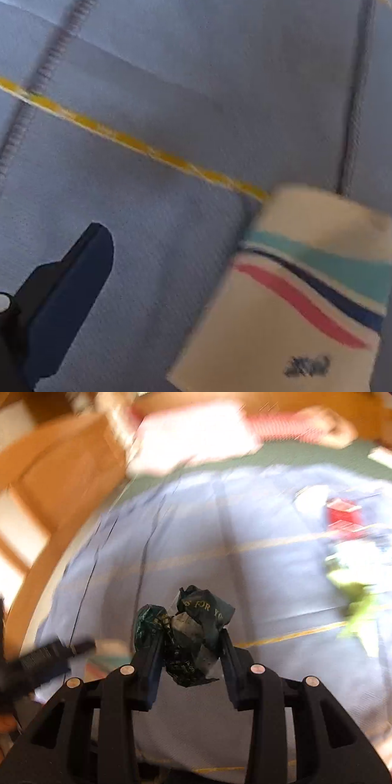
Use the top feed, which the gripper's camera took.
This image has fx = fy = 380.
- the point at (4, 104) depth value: 15 cm
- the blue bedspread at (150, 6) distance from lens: 16 cm
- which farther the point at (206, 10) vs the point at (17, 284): the point at (206, 10)
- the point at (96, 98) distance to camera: 16 cm
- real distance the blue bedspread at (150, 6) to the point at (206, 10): 3 cm
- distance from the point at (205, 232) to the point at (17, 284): 8 cm
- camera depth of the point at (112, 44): 16 cm
